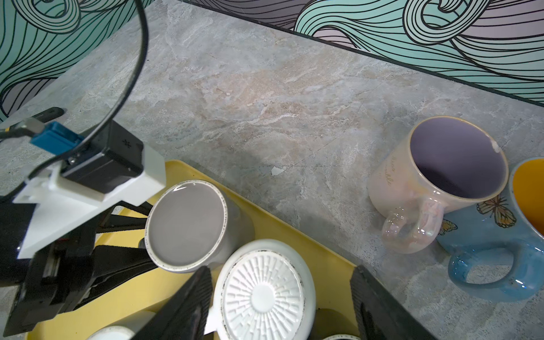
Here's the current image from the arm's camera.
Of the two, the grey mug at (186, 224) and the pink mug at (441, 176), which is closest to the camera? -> the grey mug
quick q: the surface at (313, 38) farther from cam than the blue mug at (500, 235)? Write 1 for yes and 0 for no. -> 1
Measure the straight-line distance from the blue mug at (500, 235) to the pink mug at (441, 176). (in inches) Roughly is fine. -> 3 inches
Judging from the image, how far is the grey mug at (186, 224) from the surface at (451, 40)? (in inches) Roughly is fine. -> 21 inches
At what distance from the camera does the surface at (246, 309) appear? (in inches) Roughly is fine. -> 6 inches
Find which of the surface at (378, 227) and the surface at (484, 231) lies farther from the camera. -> the surface at (378, 227)
